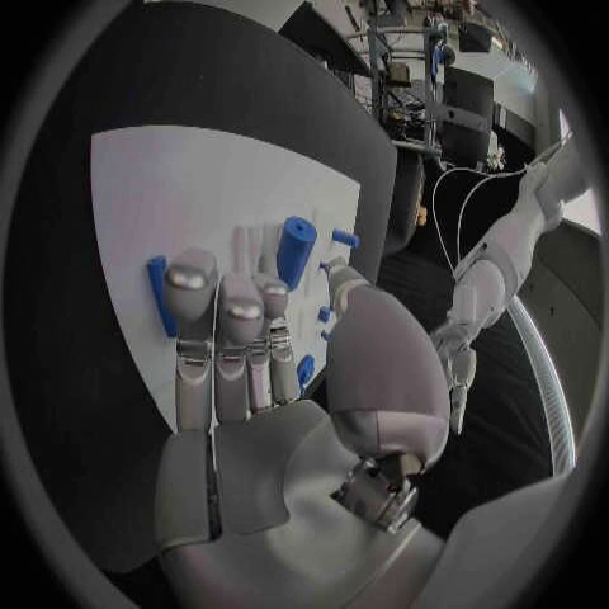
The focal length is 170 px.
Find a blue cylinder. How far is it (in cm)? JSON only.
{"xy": [298, 235], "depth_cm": 16.5}
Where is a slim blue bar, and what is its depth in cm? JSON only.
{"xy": [157, 265], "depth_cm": 8.7}
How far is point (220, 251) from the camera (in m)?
0.138
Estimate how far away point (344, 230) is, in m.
0.300
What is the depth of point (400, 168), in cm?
101.6
